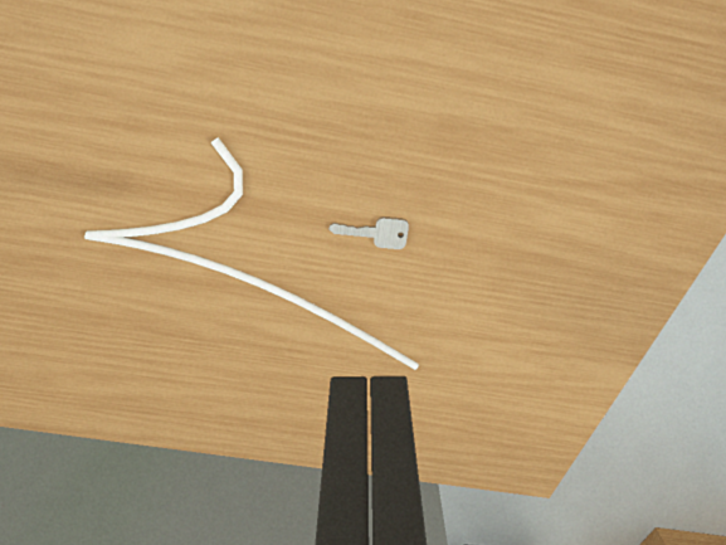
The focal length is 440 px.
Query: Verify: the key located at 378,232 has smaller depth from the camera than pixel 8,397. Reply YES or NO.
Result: YES.
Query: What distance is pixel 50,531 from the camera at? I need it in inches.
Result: 21 in.
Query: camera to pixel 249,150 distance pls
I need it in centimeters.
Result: 23 cm.
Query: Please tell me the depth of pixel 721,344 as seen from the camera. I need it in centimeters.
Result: 138 cm.
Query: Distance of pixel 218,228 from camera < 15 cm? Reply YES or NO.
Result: NO.
